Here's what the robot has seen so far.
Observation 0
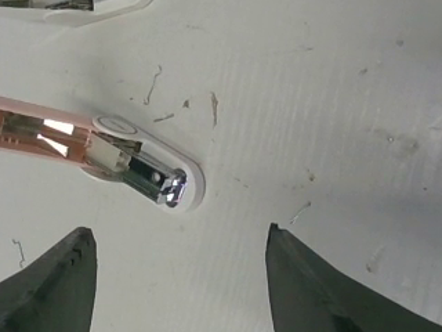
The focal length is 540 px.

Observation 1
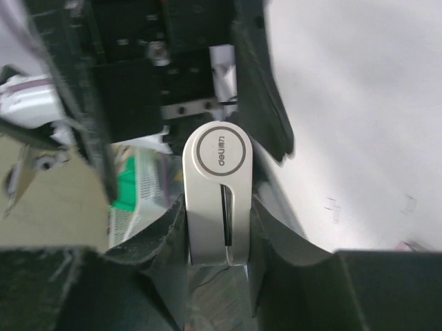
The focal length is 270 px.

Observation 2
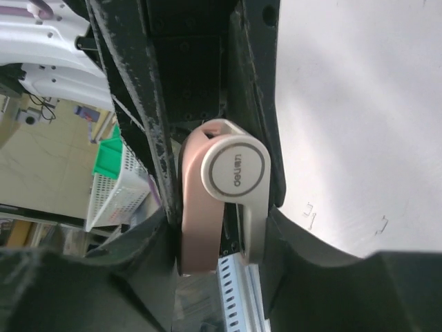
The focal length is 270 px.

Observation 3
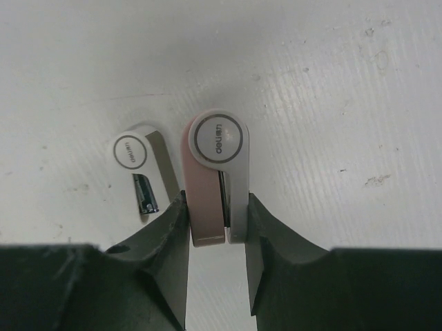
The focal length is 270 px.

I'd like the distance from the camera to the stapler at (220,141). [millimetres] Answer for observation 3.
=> Approximately 116 millimetres.
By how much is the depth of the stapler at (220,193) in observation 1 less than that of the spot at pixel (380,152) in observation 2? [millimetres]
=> 161 millimetres.
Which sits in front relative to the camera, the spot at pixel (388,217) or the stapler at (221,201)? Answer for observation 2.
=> The stapler at (221,201).
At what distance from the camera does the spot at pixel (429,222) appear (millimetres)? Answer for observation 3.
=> Approximately 187 millimetres.
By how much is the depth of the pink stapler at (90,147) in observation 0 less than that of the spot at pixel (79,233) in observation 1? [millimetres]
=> 2344 millimetres.
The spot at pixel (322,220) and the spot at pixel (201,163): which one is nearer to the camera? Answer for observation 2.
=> The spot at pixel (201,163).
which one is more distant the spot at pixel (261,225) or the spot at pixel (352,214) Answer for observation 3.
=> The spot at pixel (352,214).
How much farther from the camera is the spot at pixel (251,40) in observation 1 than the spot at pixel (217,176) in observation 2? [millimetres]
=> 56 millimetres.
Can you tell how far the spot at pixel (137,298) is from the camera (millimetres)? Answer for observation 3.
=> Approximately 58 millimetres.
